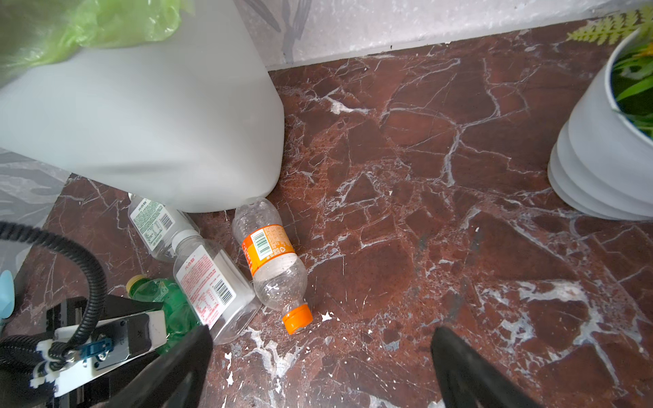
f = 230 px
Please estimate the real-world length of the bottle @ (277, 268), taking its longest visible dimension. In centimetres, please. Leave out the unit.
16.1

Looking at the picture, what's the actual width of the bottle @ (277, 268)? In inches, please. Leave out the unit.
2.1

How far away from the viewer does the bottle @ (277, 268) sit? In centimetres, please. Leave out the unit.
25.6

